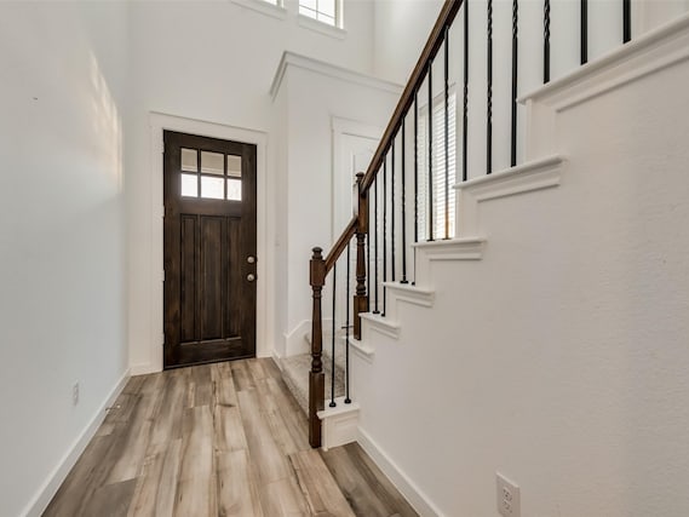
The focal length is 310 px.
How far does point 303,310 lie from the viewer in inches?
116

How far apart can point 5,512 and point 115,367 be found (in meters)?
1.46

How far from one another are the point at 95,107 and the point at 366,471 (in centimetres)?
281

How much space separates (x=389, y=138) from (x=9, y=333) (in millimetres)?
1793

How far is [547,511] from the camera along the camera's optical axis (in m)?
0.83

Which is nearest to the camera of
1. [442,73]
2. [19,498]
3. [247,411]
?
[19,498]

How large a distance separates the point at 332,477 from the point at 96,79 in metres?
2.91

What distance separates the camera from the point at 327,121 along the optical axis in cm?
303

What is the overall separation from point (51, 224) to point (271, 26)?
3.21 meters

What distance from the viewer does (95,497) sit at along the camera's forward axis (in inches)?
58.7

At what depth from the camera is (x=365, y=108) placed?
10.4 feet

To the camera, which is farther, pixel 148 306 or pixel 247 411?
pixel 148 306

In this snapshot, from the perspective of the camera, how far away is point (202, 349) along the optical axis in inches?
126

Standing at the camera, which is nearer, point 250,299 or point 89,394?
point 89,394

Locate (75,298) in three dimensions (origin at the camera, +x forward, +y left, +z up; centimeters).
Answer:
(184, 153, -23)

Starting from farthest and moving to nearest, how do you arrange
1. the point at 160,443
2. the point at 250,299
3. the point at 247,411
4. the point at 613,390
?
the point at 250,299 → the point at 247,411 → the point at 160,443 → the point at 613,390

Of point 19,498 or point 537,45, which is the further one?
point 537,45

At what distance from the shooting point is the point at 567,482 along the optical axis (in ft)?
2.55

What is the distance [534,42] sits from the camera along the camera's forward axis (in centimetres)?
204

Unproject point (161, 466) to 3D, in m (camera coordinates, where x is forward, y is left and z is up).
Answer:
(1.69, 0.97, -1.11)

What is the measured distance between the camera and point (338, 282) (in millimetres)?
3064

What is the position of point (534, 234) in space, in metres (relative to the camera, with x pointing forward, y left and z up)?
(0.83, -0.53, 0.07)

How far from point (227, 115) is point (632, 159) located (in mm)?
3488
